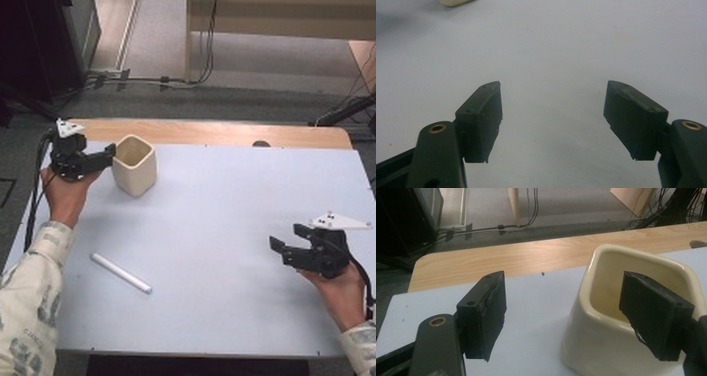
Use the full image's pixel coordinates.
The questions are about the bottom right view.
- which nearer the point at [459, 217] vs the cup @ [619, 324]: the cup @ [619, 324]
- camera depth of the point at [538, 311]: 9 in
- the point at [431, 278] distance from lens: 11 in
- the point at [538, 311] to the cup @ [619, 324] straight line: 6 in
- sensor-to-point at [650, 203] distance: 64 in
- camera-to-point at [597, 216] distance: 68 in
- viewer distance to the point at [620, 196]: 73 in
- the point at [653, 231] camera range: 16 in
